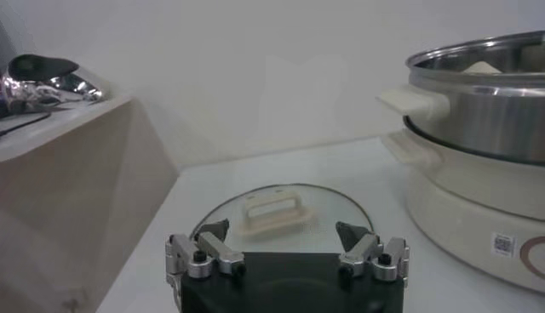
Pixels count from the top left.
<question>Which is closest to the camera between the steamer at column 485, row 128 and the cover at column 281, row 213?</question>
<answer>steamer</answer>
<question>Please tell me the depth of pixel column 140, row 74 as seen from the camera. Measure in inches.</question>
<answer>24.2</answer>
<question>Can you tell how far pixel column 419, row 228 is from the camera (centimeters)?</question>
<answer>38.9</answer>
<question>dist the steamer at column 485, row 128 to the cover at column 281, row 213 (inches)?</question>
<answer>10.4</answer>
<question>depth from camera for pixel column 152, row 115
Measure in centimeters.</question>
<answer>65.6</answer>
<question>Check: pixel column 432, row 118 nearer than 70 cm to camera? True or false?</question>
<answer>true</answer>
